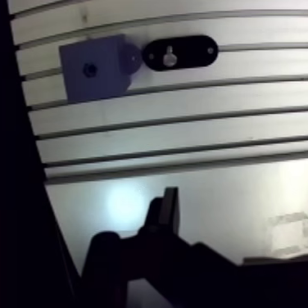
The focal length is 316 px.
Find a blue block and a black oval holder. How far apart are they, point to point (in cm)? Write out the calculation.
Blue block: pixel (93, 68), depth ~ 37.1 cm
Black oval holder: pixel (180, 54), depth ~ 41.8 cm
Gap in the image plane ~ 11.1 cm
Depth gap = 41.8 - 37.1 = 4.7 cm
Distance = sqrt(gap in the image plane**2 + depth gap**2) = sqrt(11.1**2 + 4.7**2) = 12.1 cm
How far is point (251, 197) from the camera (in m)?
0.522
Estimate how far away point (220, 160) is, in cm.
50.1
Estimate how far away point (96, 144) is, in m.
0.475
